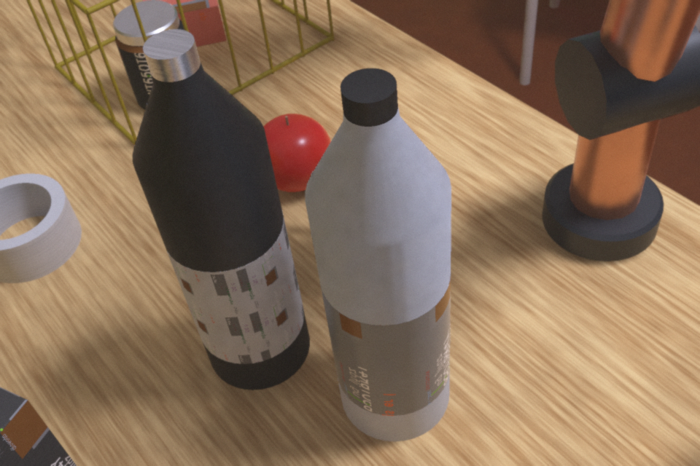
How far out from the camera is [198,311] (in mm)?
599

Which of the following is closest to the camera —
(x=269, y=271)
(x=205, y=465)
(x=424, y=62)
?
(x=269, y=271)

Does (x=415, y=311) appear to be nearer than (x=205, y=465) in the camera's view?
Yes

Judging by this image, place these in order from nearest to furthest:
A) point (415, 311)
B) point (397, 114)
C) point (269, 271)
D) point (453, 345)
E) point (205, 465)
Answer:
point (397, 114)
point (415, 311)
point (269, 271)
point (205, 465)
point (453, 345)

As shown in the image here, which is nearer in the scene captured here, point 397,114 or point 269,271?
point 397,114

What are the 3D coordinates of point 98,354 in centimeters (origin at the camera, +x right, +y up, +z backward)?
(-22.1, -10.7, -70.5)

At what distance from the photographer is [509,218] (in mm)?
770

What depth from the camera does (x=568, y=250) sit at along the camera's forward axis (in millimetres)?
729

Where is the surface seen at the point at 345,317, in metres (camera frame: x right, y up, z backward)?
(-0.003, -0.054, -0.518)

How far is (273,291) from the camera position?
59.0 centimetres

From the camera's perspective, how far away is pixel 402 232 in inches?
17.75

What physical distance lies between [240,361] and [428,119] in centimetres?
37.4

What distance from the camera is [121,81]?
97.5 centimetres

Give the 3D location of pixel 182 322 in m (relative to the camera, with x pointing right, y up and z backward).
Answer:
(-0.150, -0.080, -0.720)

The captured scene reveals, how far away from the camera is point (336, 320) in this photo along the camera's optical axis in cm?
53.1

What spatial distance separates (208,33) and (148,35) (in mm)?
164

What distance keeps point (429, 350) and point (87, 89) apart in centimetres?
57.8

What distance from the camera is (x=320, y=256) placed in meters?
0.493

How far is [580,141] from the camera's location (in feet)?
2.225

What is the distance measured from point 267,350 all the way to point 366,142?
25.4 cm

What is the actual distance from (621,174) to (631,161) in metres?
0.015

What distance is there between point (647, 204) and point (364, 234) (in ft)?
1.225

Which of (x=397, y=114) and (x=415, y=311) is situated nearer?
(x=397, y=114)
